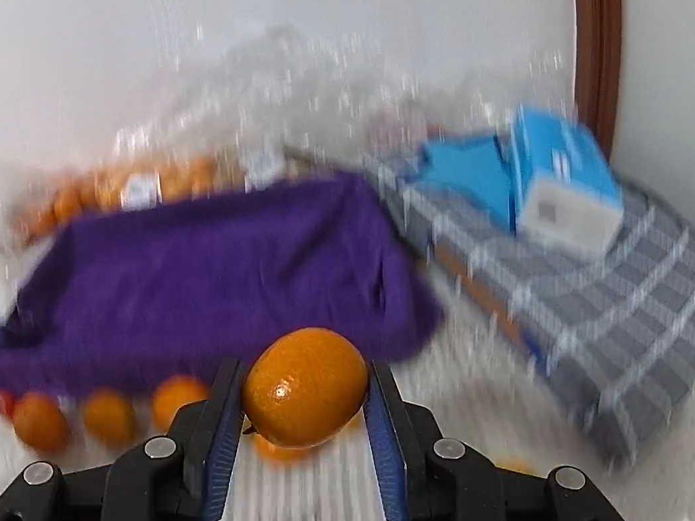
(1) Pick the nearer of the blue-and-white box and the grey checked cloth.
[a] the grey checked cloth
[b] the blue-and-white box
Solution: a
(2) Planning a pinch grasp: is the bright orange seen at (305, 385) narrower than the 80 mm finger gap?
[a] No
[b] Yes
Solution: b
(3) What is the depth value of the bright orange seen at (305, 385)?
[a] 63 mm
[b] 102 mm
Solution: b
